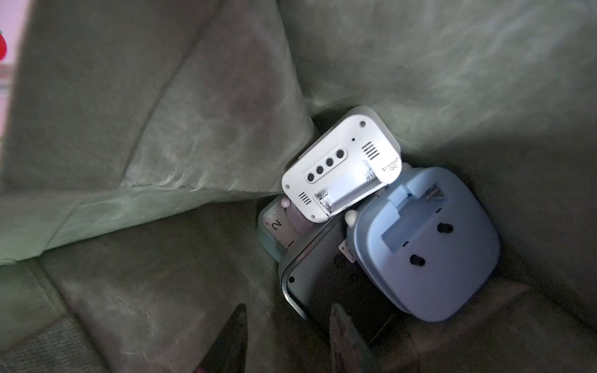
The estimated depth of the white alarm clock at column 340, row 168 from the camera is 0.17 metres.
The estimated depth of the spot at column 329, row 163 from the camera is 0.17 metres.
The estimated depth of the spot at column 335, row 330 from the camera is 0.08 metres.
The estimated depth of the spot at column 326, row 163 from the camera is 0.17 metres.
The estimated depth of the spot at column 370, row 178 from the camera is 0.16 metres.
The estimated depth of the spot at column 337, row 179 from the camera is 0.17 metres.
